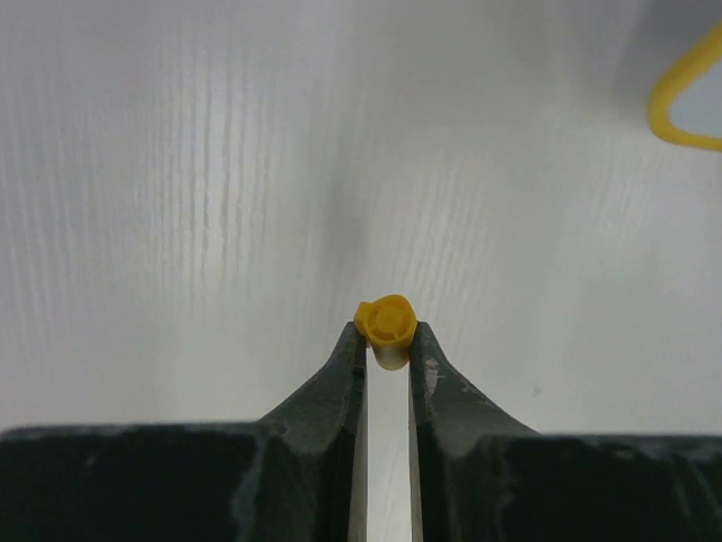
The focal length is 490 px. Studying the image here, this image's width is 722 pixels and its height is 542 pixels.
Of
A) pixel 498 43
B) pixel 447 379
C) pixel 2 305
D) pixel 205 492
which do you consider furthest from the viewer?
pixel 2 305

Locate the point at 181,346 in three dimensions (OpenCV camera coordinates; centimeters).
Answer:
(-7.1, 3.0, 19.8)

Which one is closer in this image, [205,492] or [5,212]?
[205,492]

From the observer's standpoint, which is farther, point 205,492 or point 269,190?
point 269,190

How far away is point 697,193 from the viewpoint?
0.625 feet

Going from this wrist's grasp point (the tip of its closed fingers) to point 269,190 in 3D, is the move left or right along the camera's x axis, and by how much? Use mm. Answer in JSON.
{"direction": "left", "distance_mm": 42}

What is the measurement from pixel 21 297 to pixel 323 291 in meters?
0.11

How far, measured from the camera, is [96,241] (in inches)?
7.10

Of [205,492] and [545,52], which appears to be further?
[545,52]

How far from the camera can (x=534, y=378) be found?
0.22 meters

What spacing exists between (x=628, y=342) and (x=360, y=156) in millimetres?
149

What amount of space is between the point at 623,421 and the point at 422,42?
0.20 meters

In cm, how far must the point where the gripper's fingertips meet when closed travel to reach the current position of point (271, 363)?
7.4

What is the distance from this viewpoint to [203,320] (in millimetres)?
195

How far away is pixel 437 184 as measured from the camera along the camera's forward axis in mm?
182

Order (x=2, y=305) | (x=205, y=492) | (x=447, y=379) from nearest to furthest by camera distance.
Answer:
(x=205, y=492) → (x=447, y=379) → (x=2, y=305)

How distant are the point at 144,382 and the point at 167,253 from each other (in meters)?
0.06

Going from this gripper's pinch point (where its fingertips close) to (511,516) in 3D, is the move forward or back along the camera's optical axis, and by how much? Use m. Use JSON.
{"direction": "back", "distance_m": 0.119}

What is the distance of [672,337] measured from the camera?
215mm

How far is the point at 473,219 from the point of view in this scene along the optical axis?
187 mm

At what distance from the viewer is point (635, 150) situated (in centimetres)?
18.2

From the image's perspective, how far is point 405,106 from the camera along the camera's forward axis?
6.72 inches

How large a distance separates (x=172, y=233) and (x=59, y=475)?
0.16 m

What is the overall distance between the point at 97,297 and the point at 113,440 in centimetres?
17.3

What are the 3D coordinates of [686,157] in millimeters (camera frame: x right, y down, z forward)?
(130, -46, 184)

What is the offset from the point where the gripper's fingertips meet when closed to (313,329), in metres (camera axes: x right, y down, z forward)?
(-0.028, 0.004, 0.051)

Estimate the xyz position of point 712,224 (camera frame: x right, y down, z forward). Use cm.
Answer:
(15.0, -2.0, 19.6)
